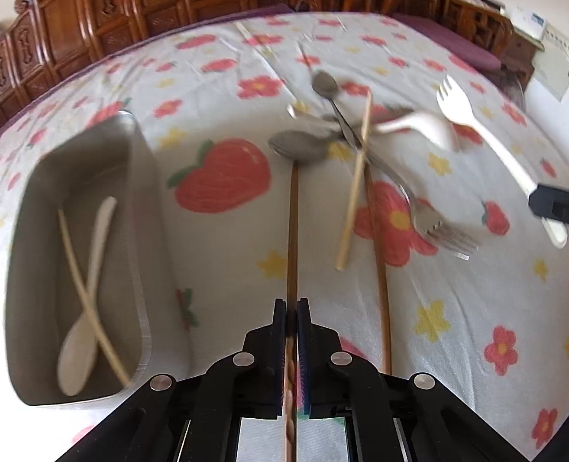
In this picture, how far from the camera is the spot at [253, 28]?
A: 40 cm B: 77 cm
A

In this picture, how far from the camera is the spot at [114, 321]?
A: 9 cm B: 14 cm
B

In this picture, how far from the camera is the spot at [331, 113]?
A: 16 cm B: 24 cm
B

In this picture, how far from the camera is the spot at [279, 258]?
A: 33 cm B: 64 cm C: 17 cm D: 9 cm
C

In this picture, how far from the camera is the spot at [156, 106]?
A: 94 cm B: 50 cm C: 14 cm D: 27 cm
D

In this picture, how far from the camera is the spot at [482, 291]?
A: 4 cm B: 15 cm C: 2 cm D: 7 cm
B

Could you estimate how far the spot at [498, 117] is from the camera?
A: 18 cm B: 26 cm C: 37 cm D: 13 cm
B

